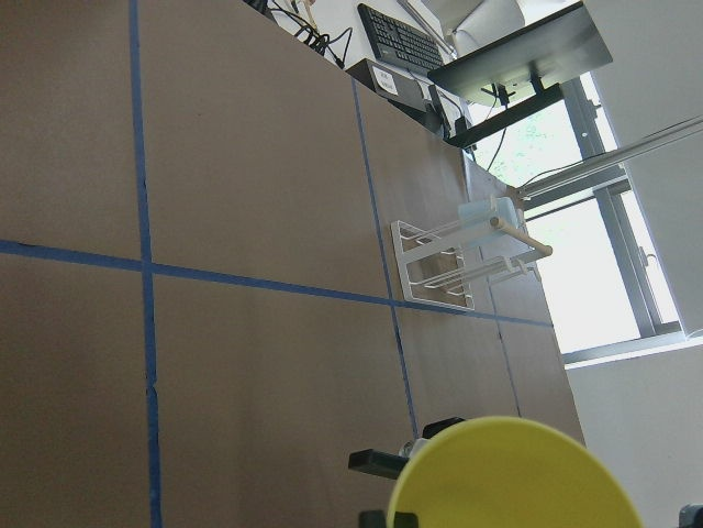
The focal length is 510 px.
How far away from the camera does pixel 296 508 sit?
50.0cm

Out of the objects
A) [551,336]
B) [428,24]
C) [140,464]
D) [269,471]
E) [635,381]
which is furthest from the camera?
[635,381]

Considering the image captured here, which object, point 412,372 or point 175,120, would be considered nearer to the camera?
point 175,120

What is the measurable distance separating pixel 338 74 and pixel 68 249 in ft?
1.859

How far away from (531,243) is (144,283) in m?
0.602

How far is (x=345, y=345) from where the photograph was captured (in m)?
0.638

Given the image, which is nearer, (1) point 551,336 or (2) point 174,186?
(2) point 174,186

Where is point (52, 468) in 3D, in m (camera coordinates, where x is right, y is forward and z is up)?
(-0.203, 0.344, -0.136)

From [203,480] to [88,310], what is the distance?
170mm

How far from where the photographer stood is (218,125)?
1.876 feet

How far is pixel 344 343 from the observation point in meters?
0.638

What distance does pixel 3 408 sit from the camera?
1.092 feet

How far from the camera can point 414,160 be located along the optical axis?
97.6 cm

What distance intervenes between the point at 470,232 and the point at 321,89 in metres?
0.311

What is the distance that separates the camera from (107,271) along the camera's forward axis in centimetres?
41.8

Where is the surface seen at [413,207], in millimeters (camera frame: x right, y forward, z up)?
(110, 911, 106)

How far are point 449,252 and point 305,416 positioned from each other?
1.728ft

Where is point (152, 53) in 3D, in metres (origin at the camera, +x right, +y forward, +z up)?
(-0.206, 0.527, 0.220)

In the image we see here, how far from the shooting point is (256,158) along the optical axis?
609mm

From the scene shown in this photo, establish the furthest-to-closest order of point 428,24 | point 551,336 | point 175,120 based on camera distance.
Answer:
point 428,24 > point 551,336 > point 175,120

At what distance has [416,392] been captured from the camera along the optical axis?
73.9cm

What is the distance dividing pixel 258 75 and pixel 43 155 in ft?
1.067
